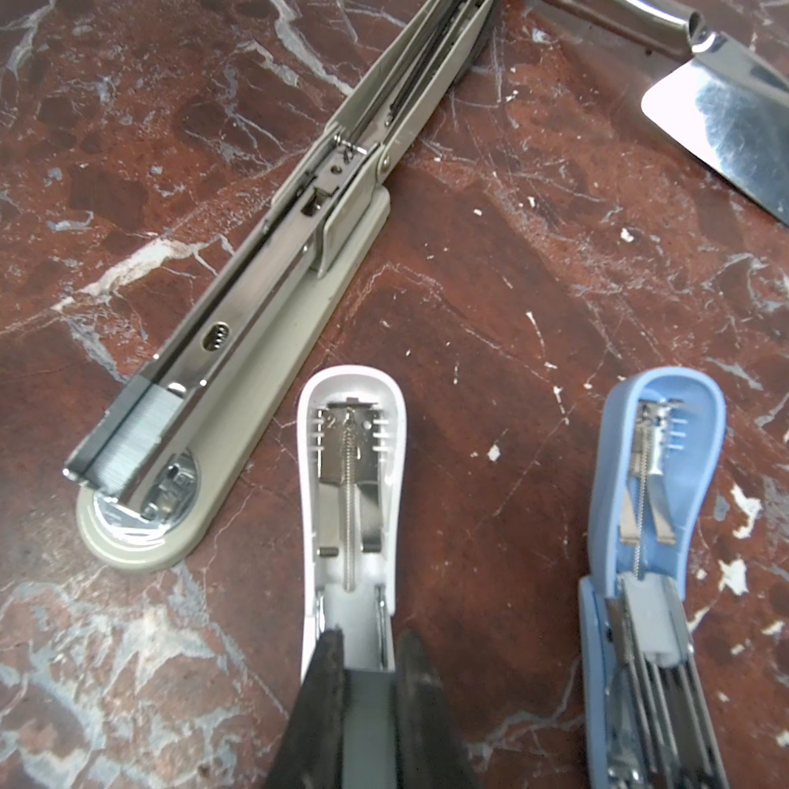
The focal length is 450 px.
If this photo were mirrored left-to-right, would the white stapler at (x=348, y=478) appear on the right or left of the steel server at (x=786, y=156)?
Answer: right
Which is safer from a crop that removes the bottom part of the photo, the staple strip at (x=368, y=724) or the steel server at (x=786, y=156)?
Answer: the steel server
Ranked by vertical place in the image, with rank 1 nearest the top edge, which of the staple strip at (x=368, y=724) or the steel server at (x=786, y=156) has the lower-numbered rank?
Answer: the steel server
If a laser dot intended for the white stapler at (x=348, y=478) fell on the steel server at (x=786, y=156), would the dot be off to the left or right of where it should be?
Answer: right
